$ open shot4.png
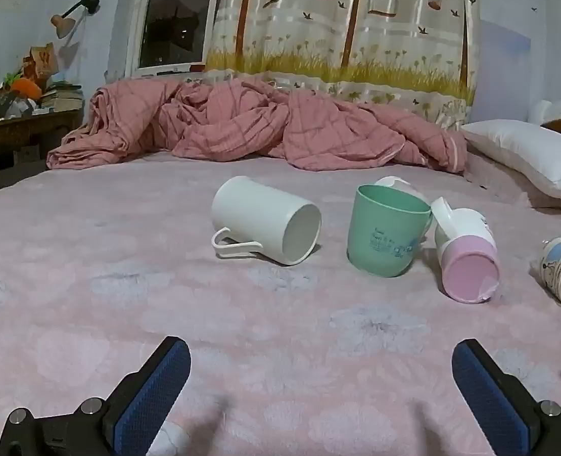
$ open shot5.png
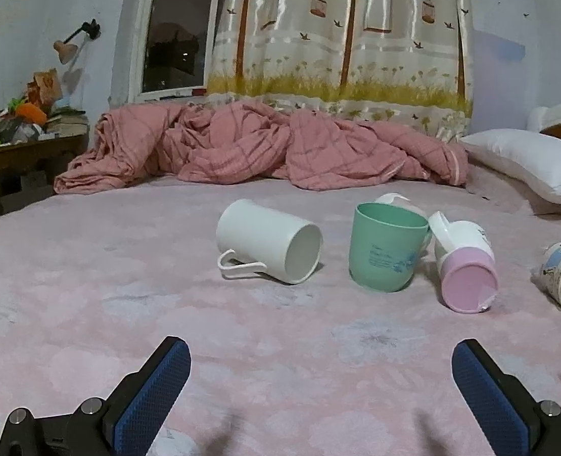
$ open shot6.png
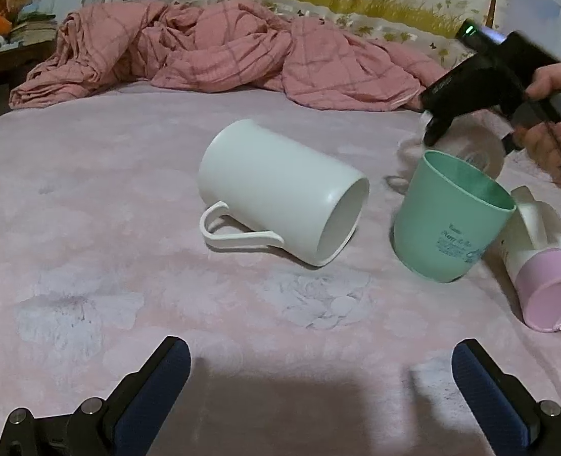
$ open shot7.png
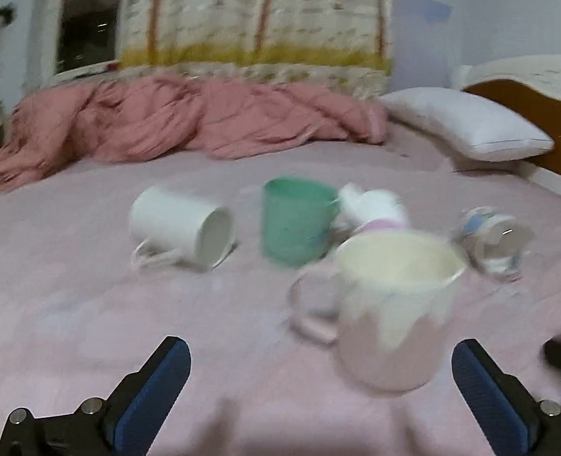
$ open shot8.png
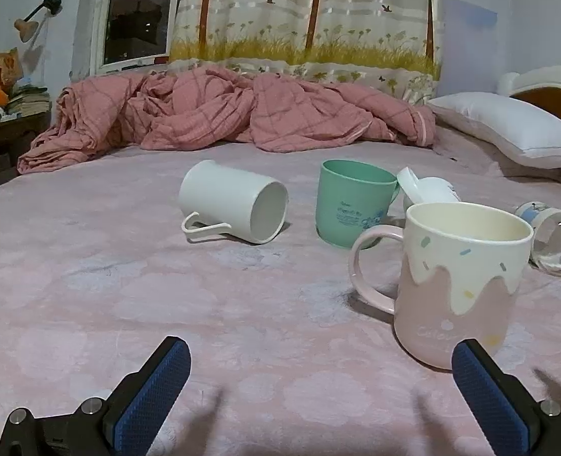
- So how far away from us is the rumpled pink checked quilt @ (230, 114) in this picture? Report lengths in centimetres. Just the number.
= 96.1
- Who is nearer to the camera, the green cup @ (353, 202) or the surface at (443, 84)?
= green cup @ (353, 202)
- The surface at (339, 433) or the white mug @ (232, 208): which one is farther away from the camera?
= white mug @ (232, 208)
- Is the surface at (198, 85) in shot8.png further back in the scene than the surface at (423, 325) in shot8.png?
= yes
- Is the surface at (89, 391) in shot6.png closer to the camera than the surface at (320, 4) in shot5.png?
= yes
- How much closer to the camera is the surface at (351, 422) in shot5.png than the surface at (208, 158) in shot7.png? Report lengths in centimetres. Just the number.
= 74.5
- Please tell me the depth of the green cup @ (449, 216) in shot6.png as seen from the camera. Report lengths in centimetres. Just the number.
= 19.9
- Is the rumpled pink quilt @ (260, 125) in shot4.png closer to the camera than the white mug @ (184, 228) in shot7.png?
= no
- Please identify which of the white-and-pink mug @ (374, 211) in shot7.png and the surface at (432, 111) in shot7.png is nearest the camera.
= white-and-pink mug @ (374, 211) in shot7.png
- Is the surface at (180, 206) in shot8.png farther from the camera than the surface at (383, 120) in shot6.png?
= no
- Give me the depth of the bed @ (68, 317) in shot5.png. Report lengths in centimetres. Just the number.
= 24.8
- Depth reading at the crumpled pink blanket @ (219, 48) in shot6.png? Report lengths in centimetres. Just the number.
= 73.8
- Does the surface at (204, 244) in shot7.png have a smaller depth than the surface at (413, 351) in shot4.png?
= no
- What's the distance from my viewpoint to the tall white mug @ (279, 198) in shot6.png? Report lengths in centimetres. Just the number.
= 20.0
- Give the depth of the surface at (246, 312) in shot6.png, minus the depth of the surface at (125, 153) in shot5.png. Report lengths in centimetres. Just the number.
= -75.3
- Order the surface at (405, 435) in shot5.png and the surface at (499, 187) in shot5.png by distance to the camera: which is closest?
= surface at (405, 435) in shot5.png
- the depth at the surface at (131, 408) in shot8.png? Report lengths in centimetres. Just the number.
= 6.5
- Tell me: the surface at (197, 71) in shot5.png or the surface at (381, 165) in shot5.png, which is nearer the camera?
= surface at (381, 165) in shot5.png
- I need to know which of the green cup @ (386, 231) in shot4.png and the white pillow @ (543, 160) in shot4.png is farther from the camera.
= white pillow
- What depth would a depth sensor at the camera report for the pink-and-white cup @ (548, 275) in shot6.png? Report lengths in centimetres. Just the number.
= 16.2
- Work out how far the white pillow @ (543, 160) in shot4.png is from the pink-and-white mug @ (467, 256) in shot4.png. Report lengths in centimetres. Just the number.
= 71.3
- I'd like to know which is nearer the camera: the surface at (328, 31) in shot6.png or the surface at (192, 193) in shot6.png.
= surface at (192, 193) in shot6.png
